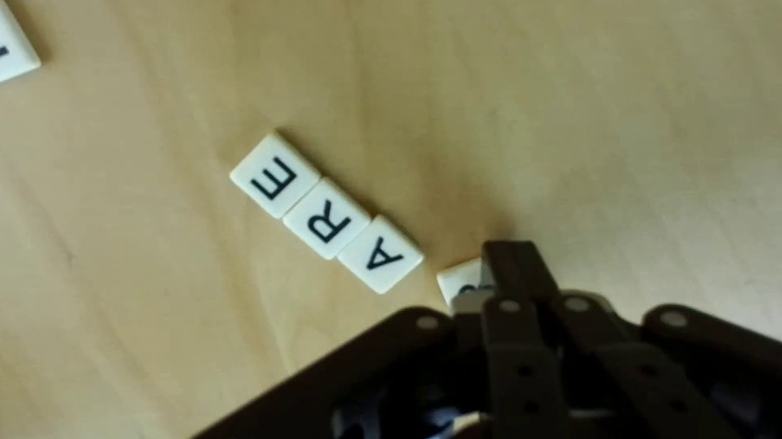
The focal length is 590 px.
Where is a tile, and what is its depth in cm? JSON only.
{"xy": [275, 174], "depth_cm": 16.0}
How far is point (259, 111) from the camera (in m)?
0.157
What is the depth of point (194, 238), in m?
0.172
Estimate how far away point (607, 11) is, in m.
0.144
